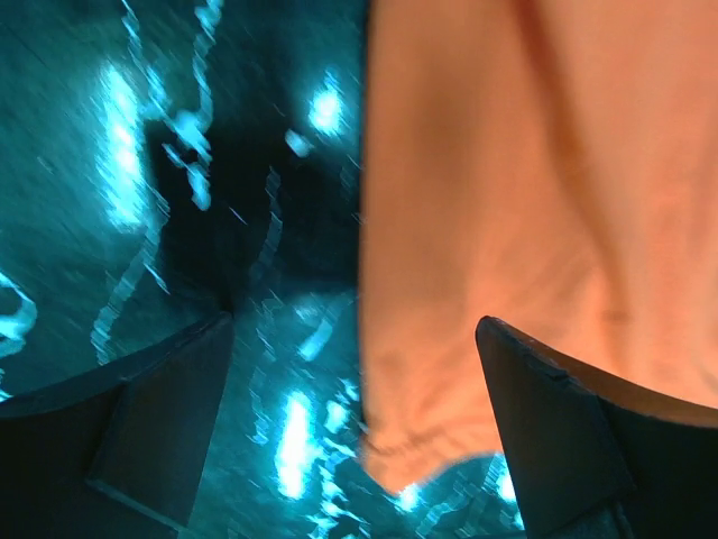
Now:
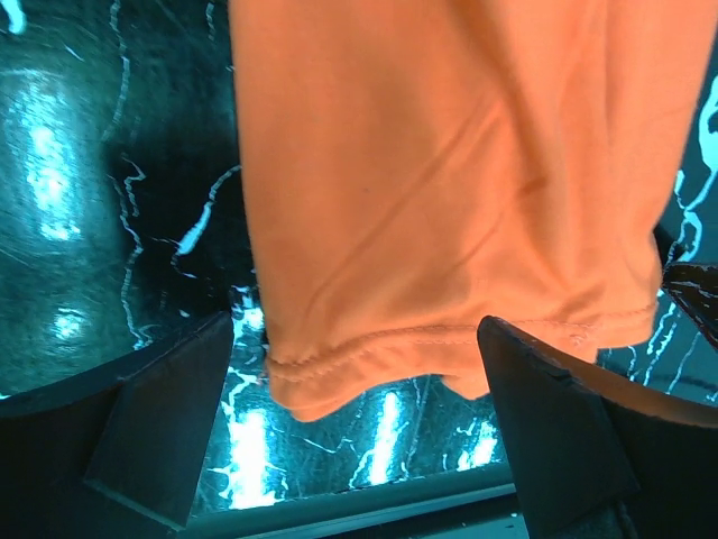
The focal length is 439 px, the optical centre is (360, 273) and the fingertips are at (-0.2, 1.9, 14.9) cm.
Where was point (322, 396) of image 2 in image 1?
[408, 474]
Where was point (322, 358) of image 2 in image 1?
[412, 445]
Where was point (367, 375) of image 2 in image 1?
[446, 455]
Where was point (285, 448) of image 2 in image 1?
[370, 505]
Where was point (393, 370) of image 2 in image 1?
[470, 451]
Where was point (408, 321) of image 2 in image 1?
[488, 413]
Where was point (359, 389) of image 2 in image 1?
[438, 466]
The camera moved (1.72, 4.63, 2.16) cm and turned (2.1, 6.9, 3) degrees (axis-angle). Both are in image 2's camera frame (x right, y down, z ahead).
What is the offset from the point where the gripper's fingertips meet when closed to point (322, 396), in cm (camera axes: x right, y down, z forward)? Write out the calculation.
Match in image 1: (408, 474)
Lens distortion: small
Corrected for the turn = (408, 474) rotated by (-2.1, -6.9, -3) degrees = (366, 491)
Disparity in y = 491 − 396 = 95 px
Pixels from centre = 491 − 273 = 218 px
Depth = (focal length × move down − pixels from centre × move ahead) ÷ disparity = (439 × 4.63 − 218 × 2.16) ÷ 95 = (2032.57 − 470.88) ÷ 95 = 1561.69 ÷ 95 = 16.4 cm
Right of the camera = (x − centre x) × depth ÷ focal length = (322 − 360) × 16.4 ÷ 439 = -1.4 cm
Down from the camera = (y − centre y) × depth ÷ focal length = (396 − 273) × 16.4 ÷ 439 = 4.6 cm
From the fingertips = (right, down, depth) − fingertips = (-1.4, 4.6, 16.4) − (-0.2, 1.9, 14.9) = (-1.2, 2.7, 1.5) cm
Between the fingers? no
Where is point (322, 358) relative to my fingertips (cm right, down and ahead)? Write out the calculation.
Match in image 1: (412, 445)
Lens distortion: small
Corrected for the turn = (412, 445) rotated by (-2.1, -6.9, -3) degrees = (369, 461)
Disparity in y = 461 − 358 = 103 px
Pixels from centre = 461 − 273 = 188 px
Depth = (focal length × move down − pixels from centre × move ahead) ÷ disparity = (439 × 4.63 − 188 × 2.16) ÷ 103 = (2032.57 − 406.08) ÷ 103 = 1626.49 ÷ 103 = 15.8 cm
Right of the camera = (x − centre x) × depth ÷ focal length = (322 − 360) × 15.8 ÷ 439 = -1.4 cm
Down from the camera = (y − centre y) × depth ÷ focal length = (358 − 273) × 15.8 ÷ 439 = 3.1 cm
From the fingertips = (right, down, depth) − fingertips = (-1.4, 3.1, 15.8) − (-0.2, 1.9, 14.9) = (-1.2, 1.2, 0.9) cm
Between the fingers? maybe
